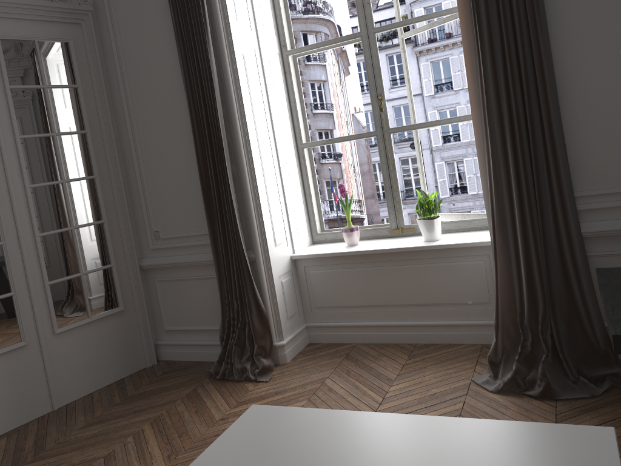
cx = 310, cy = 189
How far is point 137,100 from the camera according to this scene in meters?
4.04

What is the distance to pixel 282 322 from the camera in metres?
3.78

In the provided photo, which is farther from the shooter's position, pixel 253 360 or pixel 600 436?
pixel 253 360

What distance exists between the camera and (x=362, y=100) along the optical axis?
6890 millimetres

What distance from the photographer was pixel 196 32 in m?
3.63

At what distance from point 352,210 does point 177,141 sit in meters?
3.55

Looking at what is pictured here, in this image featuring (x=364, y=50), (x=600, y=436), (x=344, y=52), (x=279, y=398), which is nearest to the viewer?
(x=600, y=436)

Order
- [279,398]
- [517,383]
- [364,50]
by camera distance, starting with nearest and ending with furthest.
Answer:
[517,383] < [279,398] < [364,50]

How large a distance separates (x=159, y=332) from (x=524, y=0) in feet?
11.3

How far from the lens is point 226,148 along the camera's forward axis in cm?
361

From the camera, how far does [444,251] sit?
3.57m

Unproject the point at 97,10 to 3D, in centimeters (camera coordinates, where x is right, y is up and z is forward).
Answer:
(-162, 136, 408)

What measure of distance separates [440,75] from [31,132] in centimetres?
465

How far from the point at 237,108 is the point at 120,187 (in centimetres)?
116

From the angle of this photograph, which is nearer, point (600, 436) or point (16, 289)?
point (600, 436)

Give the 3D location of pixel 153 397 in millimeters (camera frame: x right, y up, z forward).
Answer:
(-1041, -1373, 3546)

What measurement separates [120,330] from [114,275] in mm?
415

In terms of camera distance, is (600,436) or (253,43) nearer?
(600,436)

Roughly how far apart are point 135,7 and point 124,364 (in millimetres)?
2644

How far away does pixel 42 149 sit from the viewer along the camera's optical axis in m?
3.67

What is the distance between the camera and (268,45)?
160 inches

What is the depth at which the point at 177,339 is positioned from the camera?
4.18 m

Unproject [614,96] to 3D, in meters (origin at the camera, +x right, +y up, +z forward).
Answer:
(1.56, 0.48, 2.75)
